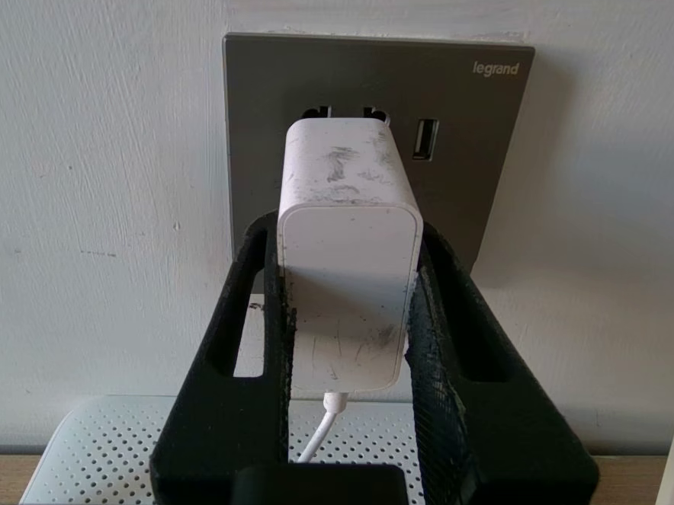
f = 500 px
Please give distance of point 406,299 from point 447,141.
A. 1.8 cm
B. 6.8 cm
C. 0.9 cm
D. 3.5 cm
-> B.
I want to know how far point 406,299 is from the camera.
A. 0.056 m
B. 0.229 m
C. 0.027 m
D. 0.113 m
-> D.
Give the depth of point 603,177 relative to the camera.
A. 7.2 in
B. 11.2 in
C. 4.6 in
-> A.
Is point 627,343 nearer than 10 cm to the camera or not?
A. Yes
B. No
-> B.
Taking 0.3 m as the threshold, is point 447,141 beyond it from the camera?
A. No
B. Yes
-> A.
